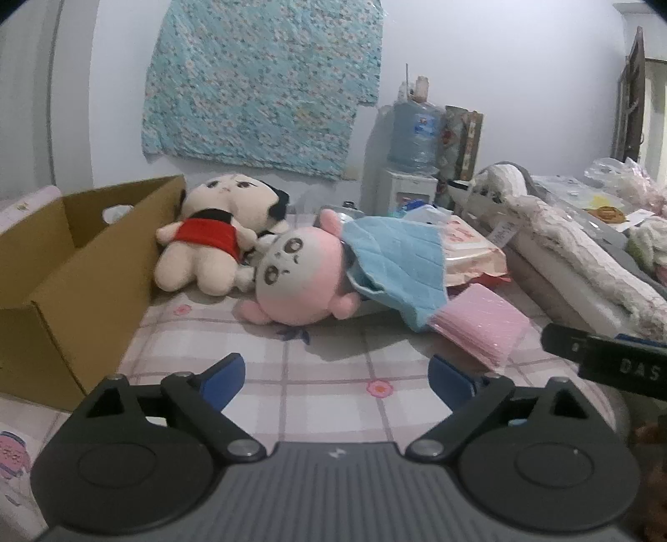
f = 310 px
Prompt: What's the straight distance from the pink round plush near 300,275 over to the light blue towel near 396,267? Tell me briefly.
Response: Looks like 0.110 m.

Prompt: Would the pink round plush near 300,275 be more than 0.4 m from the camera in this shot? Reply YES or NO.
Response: NO

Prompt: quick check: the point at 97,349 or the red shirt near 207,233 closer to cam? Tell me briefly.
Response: The point at 97,349, I think.

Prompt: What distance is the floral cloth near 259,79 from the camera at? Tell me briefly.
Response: Roughly 1.447 m.

